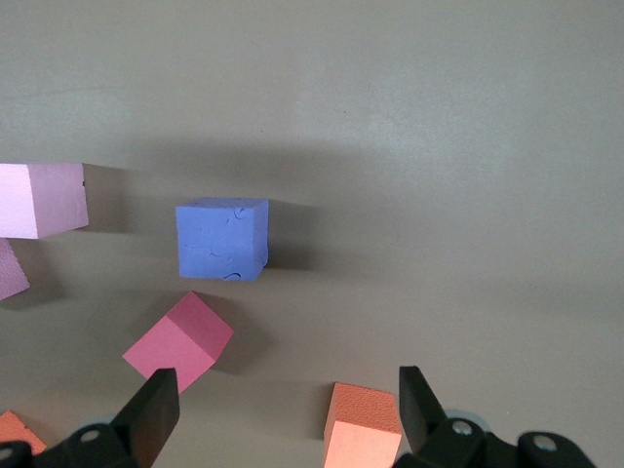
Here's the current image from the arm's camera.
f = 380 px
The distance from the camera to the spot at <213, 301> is 373 mm.
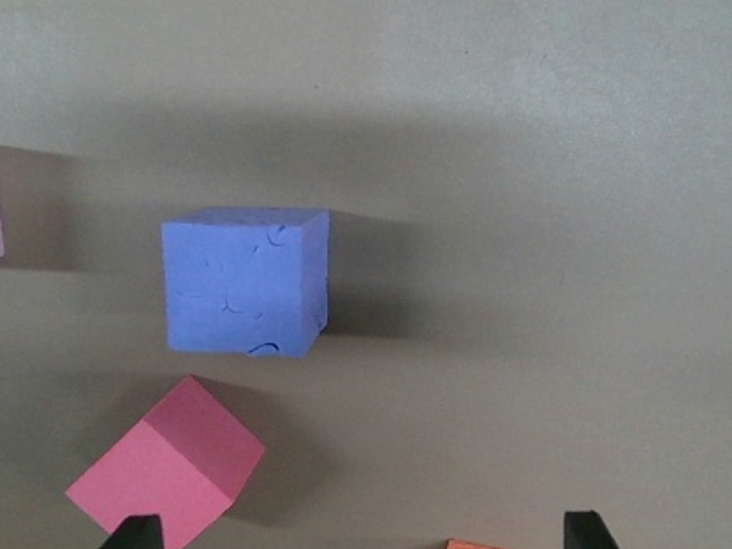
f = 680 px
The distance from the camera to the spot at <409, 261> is 350 mm.
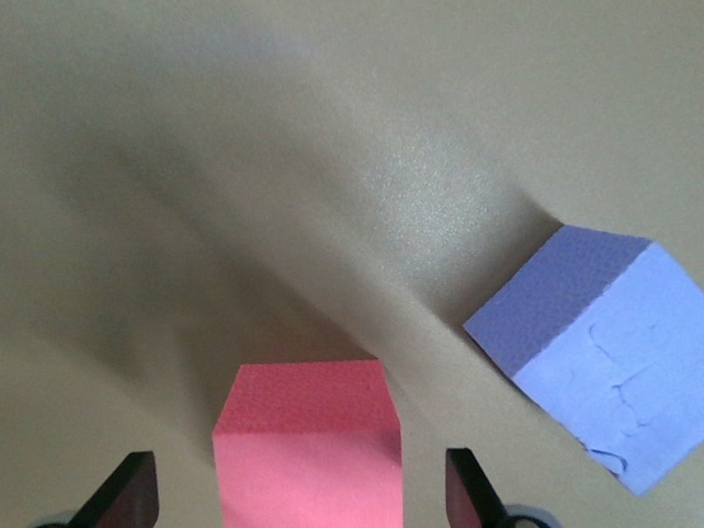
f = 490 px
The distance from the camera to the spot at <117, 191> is 190 mm.
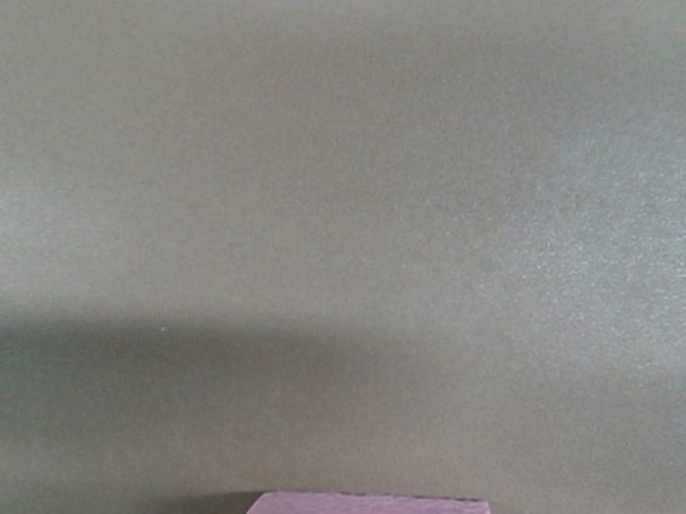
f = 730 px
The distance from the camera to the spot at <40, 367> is 203 mm.
